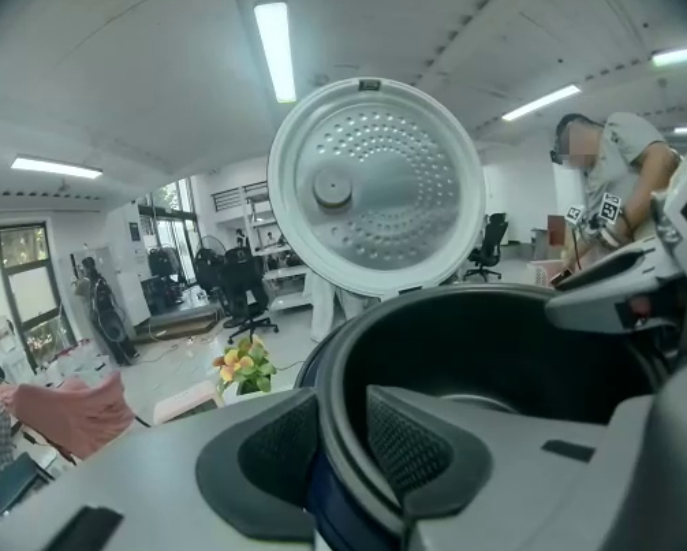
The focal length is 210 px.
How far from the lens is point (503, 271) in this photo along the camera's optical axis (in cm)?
331.6

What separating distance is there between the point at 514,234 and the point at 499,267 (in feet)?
4.462

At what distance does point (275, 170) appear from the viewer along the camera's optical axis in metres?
0.201

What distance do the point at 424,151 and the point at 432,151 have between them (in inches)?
0.43

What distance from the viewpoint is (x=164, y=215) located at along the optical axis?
12.489 feet

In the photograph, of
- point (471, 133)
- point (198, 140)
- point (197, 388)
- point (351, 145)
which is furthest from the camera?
point (471, 133)

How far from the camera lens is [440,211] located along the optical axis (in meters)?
0.248

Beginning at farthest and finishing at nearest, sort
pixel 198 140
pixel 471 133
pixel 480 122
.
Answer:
pixel 471 133 → pixel 480 122 → pixel 198 140

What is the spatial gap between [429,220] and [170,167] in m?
4.240

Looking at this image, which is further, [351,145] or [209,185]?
[209,185]

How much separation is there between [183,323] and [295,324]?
6.955 ft

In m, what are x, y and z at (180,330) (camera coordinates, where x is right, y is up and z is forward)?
(-2.654, -0.855, 2.767)

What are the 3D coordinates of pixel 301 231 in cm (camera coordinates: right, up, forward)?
(-4.5, 4.7, 21.8)

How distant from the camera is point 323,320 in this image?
7.067 feet

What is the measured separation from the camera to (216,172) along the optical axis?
400.0cm

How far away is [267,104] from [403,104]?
277.2 cm

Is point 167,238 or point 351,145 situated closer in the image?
point 351,145

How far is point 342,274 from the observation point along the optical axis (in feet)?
0.748

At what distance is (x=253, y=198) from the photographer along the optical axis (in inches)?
116.62

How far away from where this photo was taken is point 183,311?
3.201 metres

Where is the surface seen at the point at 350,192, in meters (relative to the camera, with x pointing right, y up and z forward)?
(0.008, 0.092, 0.221)

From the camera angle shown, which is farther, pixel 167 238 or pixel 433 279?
pixel 167 238

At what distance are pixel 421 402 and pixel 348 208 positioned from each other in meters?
0.205
